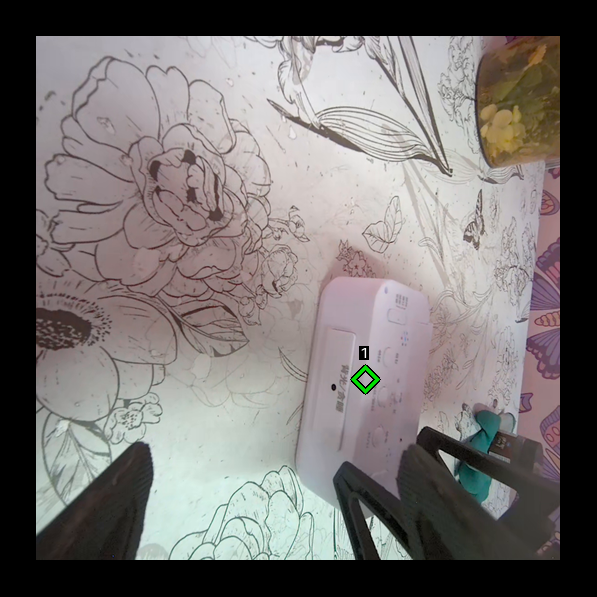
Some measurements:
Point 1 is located 9.6cm from the end effector's fingertips.
